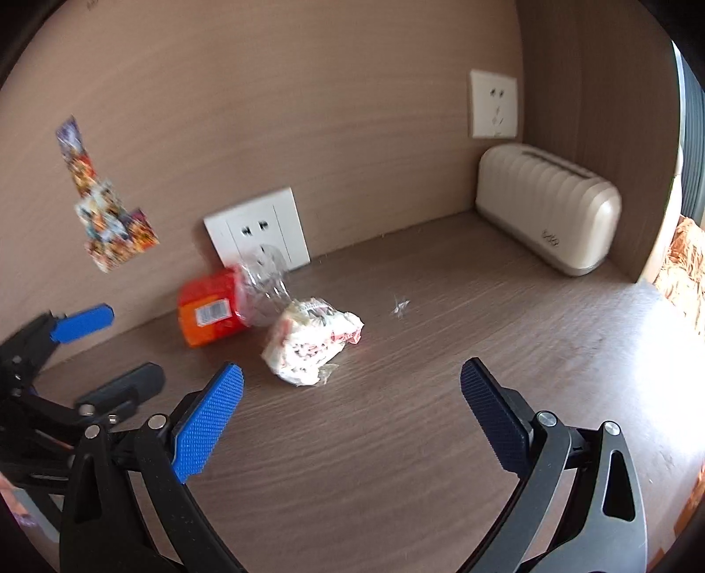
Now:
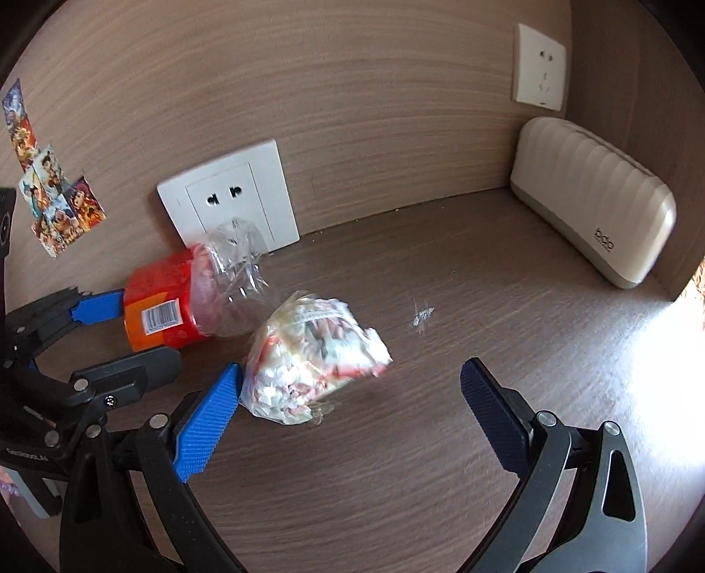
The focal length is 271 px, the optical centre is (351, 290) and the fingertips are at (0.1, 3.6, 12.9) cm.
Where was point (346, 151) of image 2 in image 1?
[342, 193]
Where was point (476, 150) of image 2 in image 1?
[443, 181]
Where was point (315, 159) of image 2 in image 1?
[319, 200]
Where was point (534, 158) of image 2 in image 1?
[491, 181]
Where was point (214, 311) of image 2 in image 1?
[253, 307]
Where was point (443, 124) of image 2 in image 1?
[414, 165]
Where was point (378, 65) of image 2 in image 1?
[362, 126]
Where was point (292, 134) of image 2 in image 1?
[302, 182]
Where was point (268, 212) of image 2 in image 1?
[286, 241]
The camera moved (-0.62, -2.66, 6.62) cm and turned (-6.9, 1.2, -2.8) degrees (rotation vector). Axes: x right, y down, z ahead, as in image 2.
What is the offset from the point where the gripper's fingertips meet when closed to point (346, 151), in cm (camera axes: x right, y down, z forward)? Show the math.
In image 1: (342, 193)
Lens distortion: small
Corrected for the turn = (342, 193) rotated by (6.9, -1.2, 2.8) degrees = (342, 154)
Shift in x = 342 - 346 = -4 px, too small to triangulate
Estimated depth: about 17.5 cm
Right of the camera: about -0.4 cm
Down from the camera: about -9.9 cm
Offset = (right, down, depth) - fingertips = (-0.4, -9.9, 17.5) - (0.1, 3.6, 12.9) = (-0.5, -13.5, 4.6) cm
Is that point where the fingertips would close? no
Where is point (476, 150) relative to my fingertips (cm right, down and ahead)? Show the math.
In image 1: (443, 181)
Lens distortion: too large to triangulate
Estimated depth: about 20.5 cm
Right of the camera: about 11.4 cm
Down from the camera: about -12.8 cm
Offset = (right, down, depth) - fingertips = (11.4, -12.8, 20.5) - (0.1, 3.6, 12.9) = (11.3, -16.4, 7.6) cm
Is that point where the fingertips would close? no
